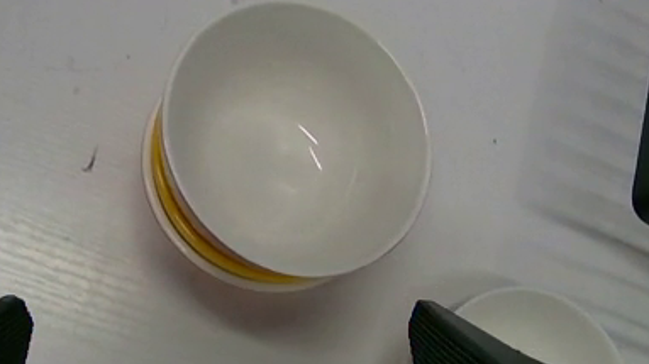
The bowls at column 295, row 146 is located 6.9 inches from the end effector's fingertips.
